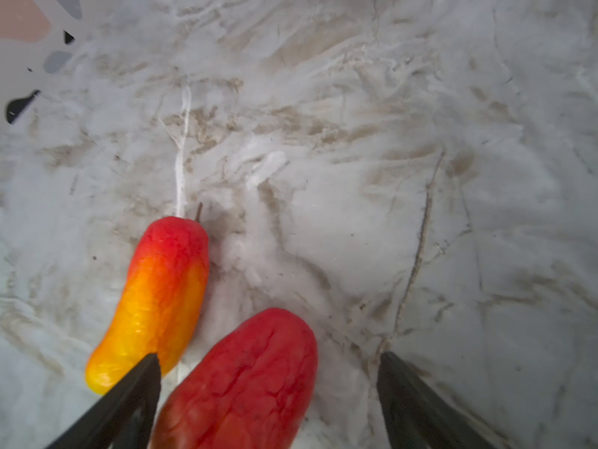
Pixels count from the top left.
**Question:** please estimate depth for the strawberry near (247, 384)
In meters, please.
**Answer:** 0.092m or so.

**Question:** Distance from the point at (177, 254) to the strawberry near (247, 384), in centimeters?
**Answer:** That's roughly 6.2cm.

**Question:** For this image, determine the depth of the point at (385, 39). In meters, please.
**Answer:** Maybe 0.165m.

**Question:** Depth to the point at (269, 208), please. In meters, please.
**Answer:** Close to 0.148m.

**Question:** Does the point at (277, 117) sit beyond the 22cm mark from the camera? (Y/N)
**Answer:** N

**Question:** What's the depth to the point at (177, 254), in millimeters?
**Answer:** Approximately 115mm.

